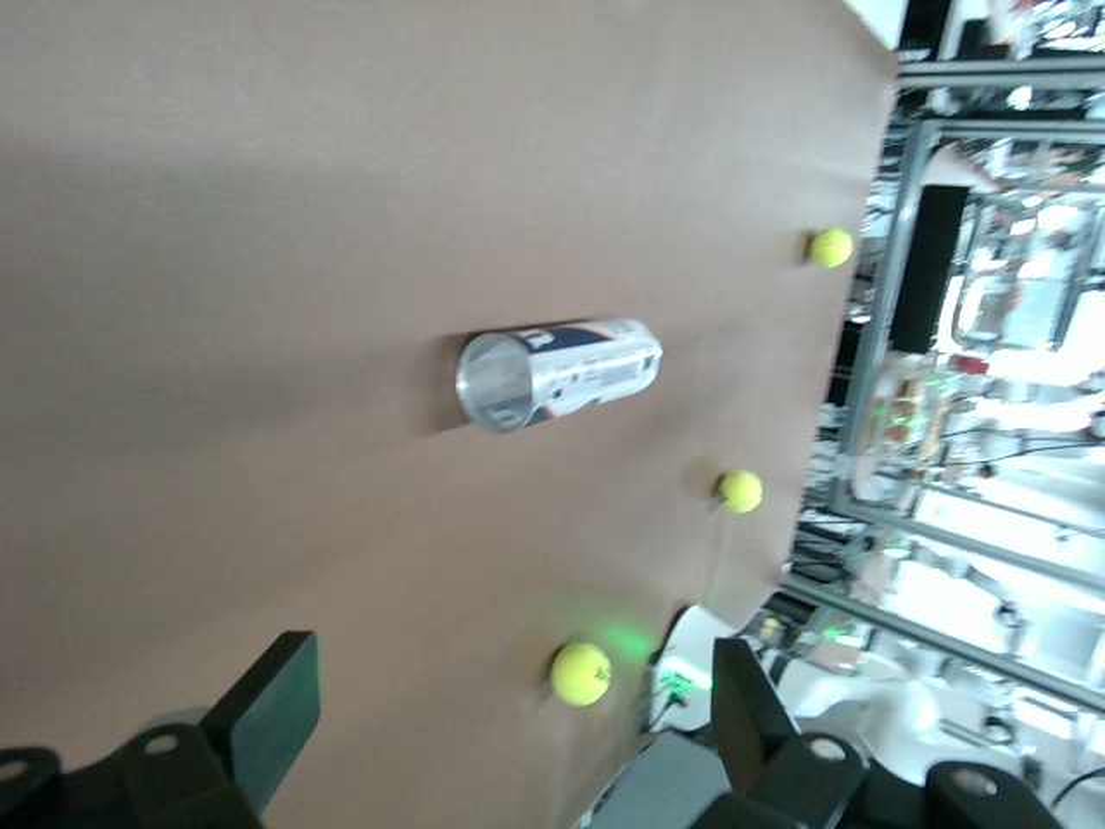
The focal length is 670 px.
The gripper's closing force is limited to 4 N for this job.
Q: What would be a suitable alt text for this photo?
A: A robot gripper reaches over a brown table holding tennis balls and a clear labelled tube lying on its side.
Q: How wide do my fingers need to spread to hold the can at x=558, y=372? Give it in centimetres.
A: 7.2 cm
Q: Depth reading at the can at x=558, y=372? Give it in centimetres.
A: 50.9 cm
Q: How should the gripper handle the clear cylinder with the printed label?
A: Close the fingers gently around its sides so that its thin wall isn't crushed and it doesn't roll away.
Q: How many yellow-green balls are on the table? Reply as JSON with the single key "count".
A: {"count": 3}
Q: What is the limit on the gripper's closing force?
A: The closing force is limited to 4 N.
